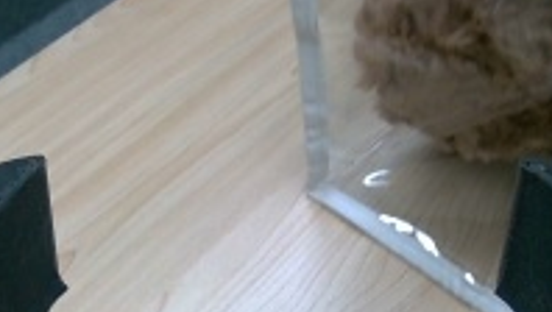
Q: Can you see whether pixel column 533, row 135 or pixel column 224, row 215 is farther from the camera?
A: pixel column 224, row 215
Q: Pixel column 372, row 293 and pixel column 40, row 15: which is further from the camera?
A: pixel column 40, row 15
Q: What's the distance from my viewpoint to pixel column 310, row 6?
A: 24.8 cm
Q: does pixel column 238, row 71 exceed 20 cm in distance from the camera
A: yes
